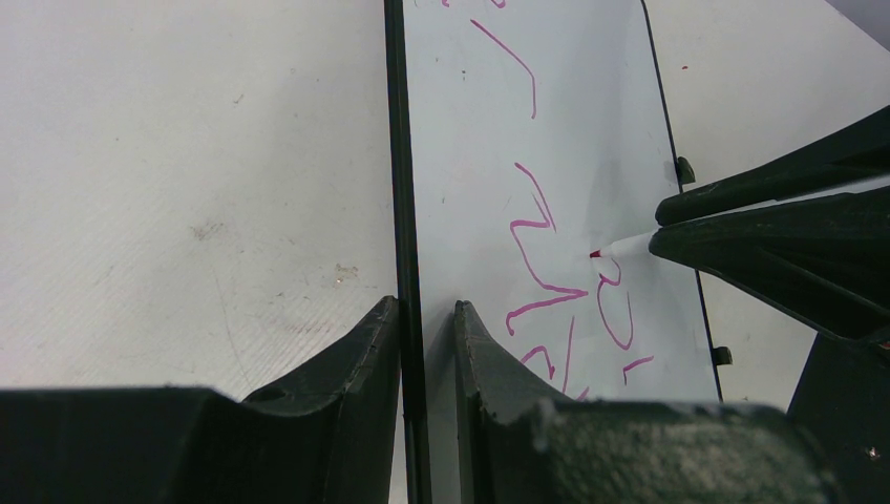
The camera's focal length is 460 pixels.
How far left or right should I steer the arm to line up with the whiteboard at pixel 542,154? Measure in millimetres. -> 50 mm to the right.
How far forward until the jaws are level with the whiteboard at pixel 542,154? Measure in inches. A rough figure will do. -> 3 in.
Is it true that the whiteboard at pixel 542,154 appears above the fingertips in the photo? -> Yes.
